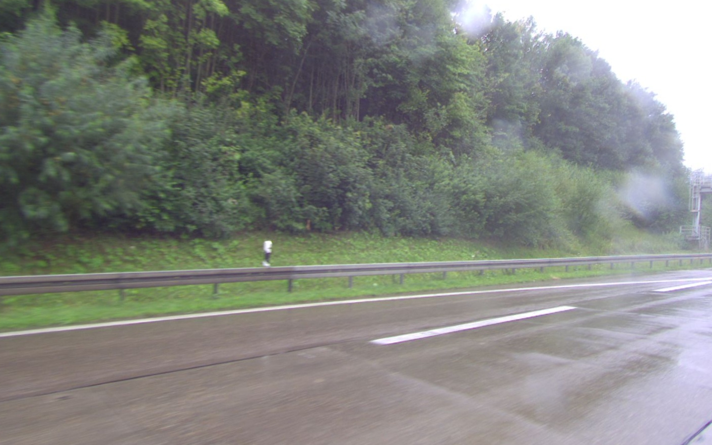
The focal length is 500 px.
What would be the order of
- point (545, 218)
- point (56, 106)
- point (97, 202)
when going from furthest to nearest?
1. point (545, 218)
2. point (97, 202)
3. point (56, 106)

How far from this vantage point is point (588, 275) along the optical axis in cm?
2041

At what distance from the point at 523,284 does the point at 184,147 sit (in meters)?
10.9

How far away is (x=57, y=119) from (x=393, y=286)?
9.08 meters

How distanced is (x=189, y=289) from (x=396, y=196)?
1096 centimetres

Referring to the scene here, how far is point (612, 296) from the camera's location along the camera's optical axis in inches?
505

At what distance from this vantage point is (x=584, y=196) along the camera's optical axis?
34.5 meters

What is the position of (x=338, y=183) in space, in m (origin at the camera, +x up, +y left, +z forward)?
(1.39, 0.64, 18.49)

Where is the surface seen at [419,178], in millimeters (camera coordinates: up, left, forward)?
(1897, -2857, 22840)

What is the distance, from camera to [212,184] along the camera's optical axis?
15.4 meters

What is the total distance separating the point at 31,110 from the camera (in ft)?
36.2

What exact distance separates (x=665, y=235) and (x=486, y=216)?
30419 millimetres

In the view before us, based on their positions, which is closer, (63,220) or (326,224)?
(63,220)

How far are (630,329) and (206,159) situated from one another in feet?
43.5

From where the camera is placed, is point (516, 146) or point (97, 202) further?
point (516, 146)

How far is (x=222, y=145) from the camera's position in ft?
54.4

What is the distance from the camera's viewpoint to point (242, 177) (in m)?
17.6

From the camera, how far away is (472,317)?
9369mm

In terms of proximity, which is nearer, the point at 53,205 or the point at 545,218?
the point at 53,205

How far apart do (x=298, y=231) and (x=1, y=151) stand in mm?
9442

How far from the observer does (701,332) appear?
8.20 m

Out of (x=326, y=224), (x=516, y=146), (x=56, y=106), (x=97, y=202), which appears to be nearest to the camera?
(x=56, y=106)

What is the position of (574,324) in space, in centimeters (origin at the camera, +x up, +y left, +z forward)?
(-168, -372, 870)
